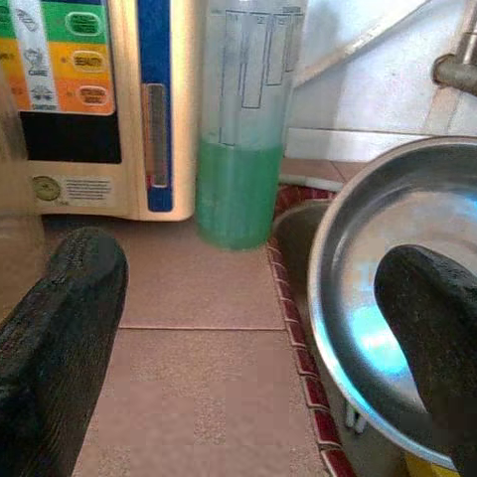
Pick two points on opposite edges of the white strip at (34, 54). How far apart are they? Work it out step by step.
Actual span ≈ 1.6 cm
Opposite edges: (21, 57), (49, 52)
Span in pixels = √((49 - 21)² + (57 - 52)²) = 28 px
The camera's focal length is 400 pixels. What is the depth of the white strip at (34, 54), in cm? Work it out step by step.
Distance = focal length × actual span / span in pixels = 400 × 1.6 / 28 = 22.9 cm
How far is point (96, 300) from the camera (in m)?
0.079
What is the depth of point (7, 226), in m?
0.249
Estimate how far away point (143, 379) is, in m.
0.211
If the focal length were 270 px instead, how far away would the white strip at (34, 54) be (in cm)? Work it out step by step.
Distance = focal length × actual span / span in pixels = 270 × 1.6 / 28 = 15.4 cm
